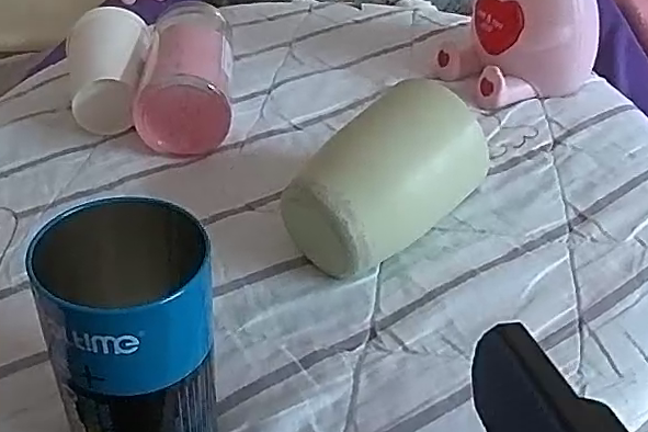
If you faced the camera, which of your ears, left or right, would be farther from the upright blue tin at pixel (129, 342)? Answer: left
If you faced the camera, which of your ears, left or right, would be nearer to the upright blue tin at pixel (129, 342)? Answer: right
